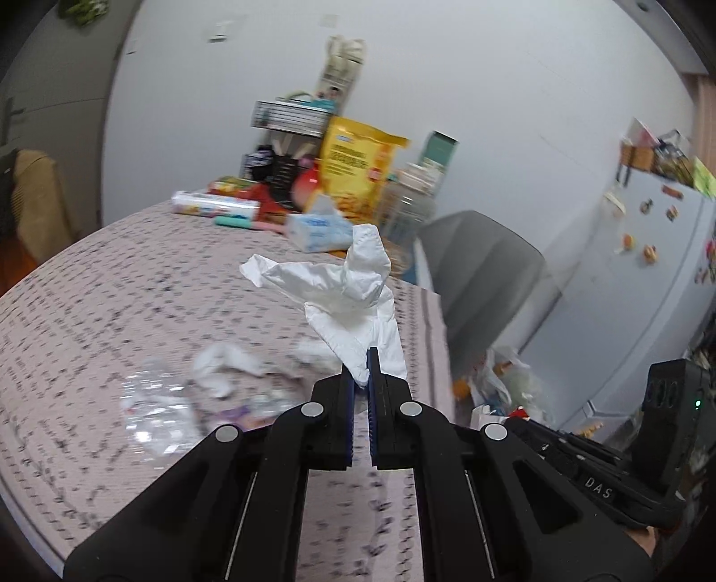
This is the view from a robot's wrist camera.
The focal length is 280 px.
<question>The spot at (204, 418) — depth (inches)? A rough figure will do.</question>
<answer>8 inches</answer>
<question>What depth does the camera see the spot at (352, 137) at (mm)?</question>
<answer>628 millimeters</answer>
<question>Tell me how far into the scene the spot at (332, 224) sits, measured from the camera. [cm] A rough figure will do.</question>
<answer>56 centimeters</answer>
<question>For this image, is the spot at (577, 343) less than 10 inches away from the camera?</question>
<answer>no</answer>
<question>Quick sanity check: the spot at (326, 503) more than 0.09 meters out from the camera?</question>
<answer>yes</answer>
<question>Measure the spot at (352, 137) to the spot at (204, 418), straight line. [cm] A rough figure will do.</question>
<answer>67 centimeters</answer>
